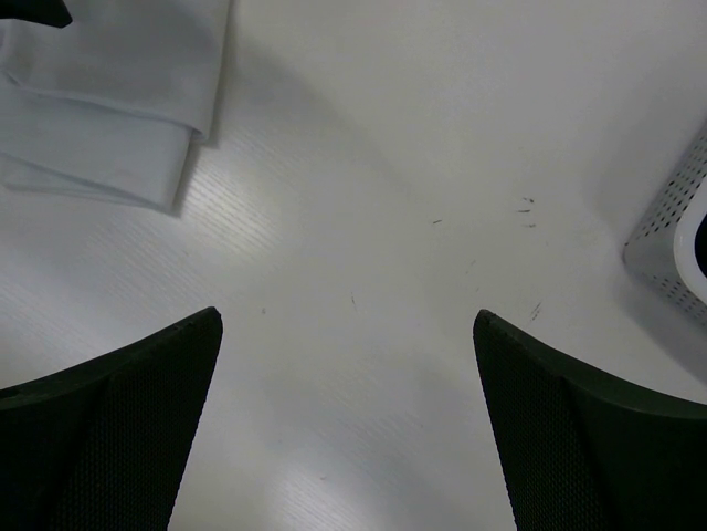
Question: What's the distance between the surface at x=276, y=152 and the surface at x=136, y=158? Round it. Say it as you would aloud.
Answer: eleven centimetres

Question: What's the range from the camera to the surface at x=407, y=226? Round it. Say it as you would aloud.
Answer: thirty-six centimetres

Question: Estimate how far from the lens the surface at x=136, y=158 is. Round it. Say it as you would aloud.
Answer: thirty-three centimetres

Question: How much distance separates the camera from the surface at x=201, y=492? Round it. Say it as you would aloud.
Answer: thirty-three centimetres

